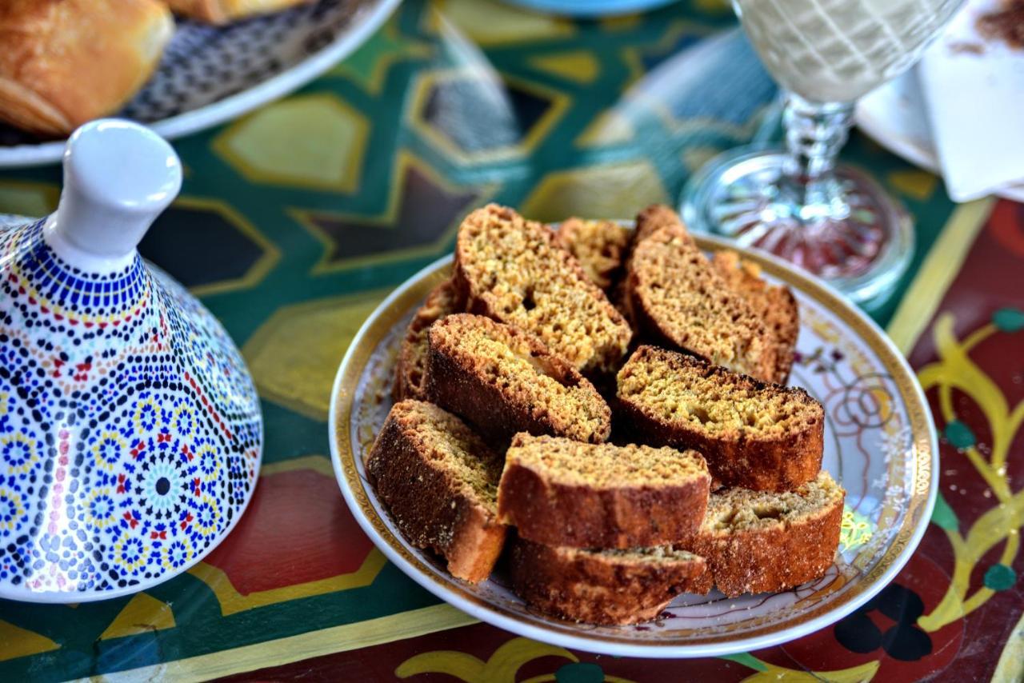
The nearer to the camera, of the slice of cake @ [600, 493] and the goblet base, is the slice of cake.
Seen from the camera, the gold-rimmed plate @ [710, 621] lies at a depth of 44 centimetres.
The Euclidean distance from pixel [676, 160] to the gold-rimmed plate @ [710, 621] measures 24 centimetres.
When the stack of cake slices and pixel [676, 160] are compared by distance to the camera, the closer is the stack of cake slices.
